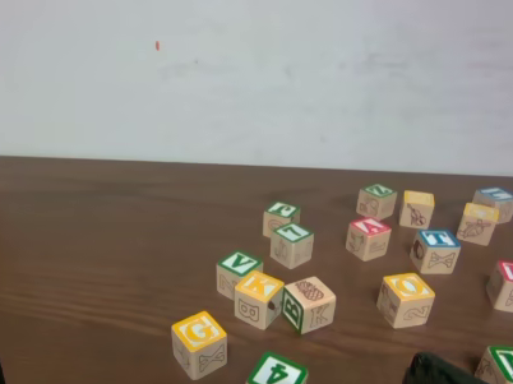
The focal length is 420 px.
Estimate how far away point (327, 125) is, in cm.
57.4
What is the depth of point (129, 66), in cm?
58.5
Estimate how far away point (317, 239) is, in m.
0.442
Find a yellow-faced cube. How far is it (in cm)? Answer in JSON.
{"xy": [406, 294], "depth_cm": 31.9}
